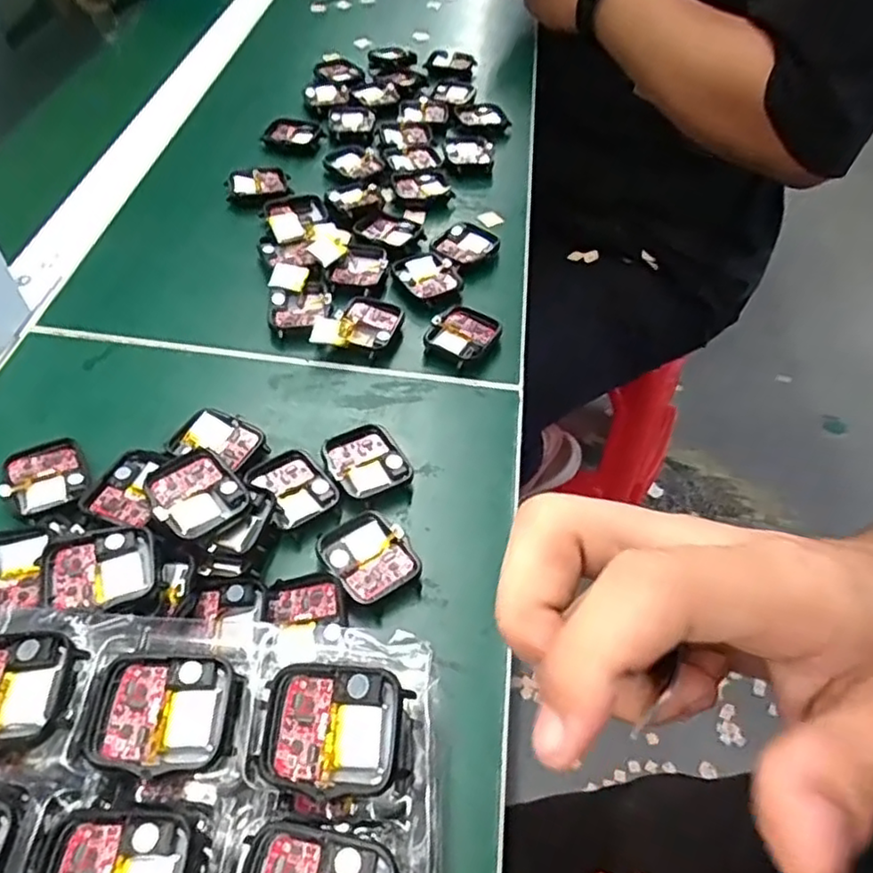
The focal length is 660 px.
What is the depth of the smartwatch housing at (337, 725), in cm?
20.5
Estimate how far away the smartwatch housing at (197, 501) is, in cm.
29.7
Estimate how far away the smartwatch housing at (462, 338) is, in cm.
40.0
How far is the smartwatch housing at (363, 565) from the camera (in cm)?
30.4
